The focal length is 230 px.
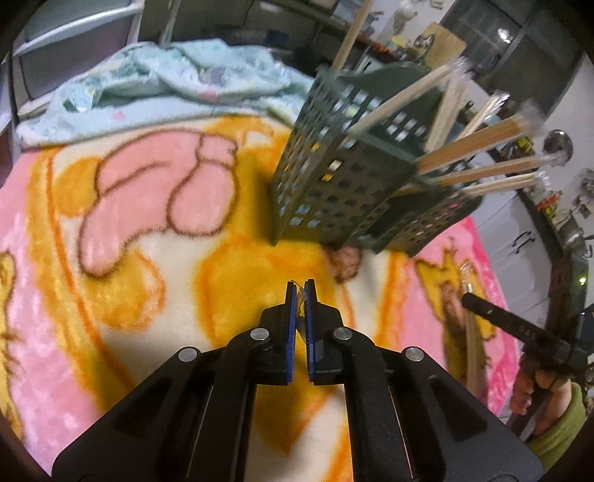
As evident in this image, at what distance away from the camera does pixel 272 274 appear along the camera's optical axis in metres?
0.165

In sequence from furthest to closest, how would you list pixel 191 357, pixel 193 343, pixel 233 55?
pixel 233 55, pixel 193 343, pixel 191 357

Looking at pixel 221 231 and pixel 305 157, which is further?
pixel 221 231

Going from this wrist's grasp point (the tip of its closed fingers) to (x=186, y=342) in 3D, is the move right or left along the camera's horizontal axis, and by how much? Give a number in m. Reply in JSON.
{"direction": "left", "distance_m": 0.066}

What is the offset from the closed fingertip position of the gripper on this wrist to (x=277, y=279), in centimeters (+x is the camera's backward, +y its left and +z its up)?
(-3.4, 1.4, 0.4)

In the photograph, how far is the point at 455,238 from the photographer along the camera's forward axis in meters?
0.324

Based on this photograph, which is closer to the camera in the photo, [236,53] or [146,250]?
[146,250]

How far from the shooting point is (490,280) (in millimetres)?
332

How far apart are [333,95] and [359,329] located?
16.6 cm

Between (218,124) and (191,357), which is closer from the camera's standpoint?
(191,357)

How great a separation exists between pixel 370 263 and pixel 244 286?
122 millimetres

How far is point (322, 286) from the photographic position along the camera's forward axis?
0.176 metres

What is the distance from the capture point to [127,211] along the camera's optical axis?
0.461 ft

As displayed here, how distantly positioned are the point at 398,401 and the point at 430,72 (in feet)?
0.705

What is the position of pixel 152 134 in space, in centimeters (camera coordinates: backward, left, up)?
(-18.9, 15.2, 10.8)

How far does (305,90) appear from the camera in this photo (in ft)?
1.019

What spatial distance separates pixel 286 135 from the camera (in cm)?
27.3

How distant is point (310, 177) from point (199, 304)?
0.104 m

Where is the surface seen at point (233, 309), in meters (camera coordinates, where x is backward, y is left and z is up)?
(-0.140, 0.041, -0.048)

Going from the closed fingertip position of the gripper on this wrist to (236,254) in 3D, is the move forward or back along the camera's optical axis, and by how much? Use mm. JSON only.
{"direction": "forward", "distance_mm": 32}

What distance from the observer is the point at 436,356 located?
0.596 feet

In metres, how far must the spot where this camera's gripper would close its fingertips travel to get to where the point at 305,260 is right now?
0.055

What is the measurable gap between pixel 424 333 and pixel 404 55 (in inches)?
74.54

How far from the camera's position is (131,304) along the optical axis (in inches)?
4.39

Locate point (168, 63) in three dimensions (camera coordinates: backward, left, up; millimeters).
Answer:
(-210, 177, 239)

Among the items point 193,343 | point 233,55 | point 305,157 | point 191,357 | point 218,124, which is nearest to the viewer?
point 191,357

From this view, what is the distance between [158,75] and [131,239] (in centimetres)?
22.2
